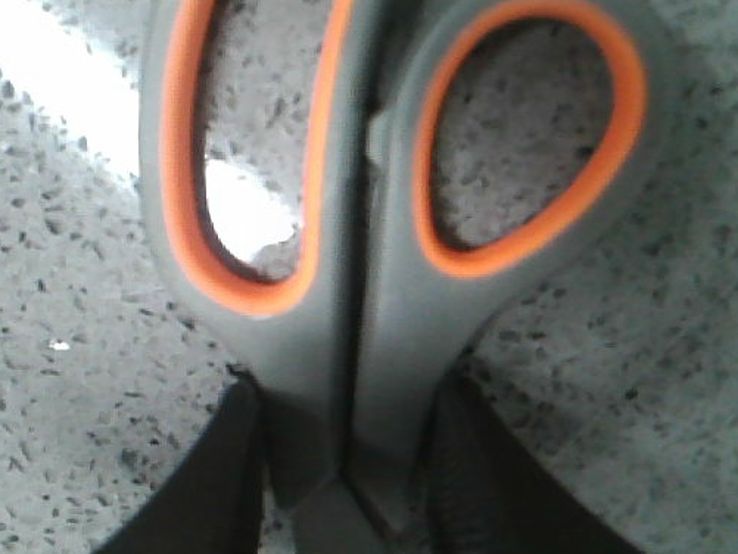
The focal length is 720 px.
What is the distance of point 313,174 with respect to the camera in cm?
10.9

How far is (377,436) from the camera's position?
0.120 m

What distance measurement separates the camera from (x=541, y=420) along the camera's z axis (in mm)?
129

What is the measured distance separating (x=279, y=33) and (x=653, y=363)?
0.084 metres

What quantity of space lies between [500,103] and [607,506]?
74 millimetres

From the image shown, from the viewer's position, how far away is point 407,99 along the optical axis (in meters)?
0.105

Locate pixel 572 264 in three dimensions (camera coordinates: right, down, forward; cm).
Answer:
(3.4, -0.2, 12.2)

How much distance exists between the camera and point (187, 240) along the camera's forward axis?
113 millimetres

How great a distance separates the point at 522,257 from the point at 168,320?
0.061m

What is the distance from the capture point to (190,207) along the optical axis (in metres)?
0.114

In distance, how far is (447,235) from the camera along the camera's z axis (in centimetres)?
12.0

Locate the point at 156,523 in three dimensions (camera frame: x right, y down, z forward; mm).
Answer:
(-22, 26, 77)

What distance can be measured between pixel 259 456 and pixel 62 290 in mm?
53

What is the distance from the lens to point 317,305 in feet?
0.370

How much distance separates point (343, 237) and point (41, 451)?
0.228ft

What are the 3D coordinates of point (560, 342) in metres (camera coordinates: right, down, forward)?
(0.033, 0.011, 0.126)

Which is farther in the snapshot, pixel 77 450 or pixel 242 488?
pixel 77 450

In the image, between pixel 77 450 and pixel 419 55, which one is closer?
pixel 419 55

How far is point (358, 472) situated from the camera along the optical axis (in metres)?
0.121

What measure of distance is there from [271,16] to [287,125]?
0.056 feet

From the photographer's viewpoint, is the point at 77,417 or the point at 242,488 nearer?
the point at 242,488
